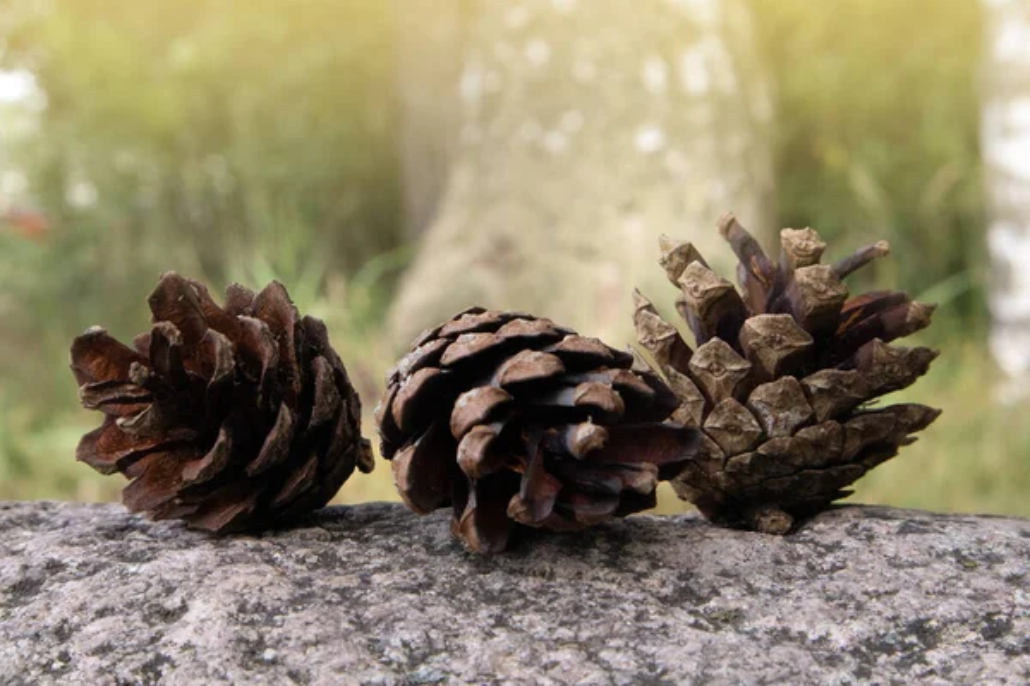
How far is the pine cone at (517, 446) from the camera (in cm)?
30.4
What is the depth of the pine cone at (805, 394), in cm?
32.1
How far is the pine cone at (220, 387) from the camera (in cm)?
32.1
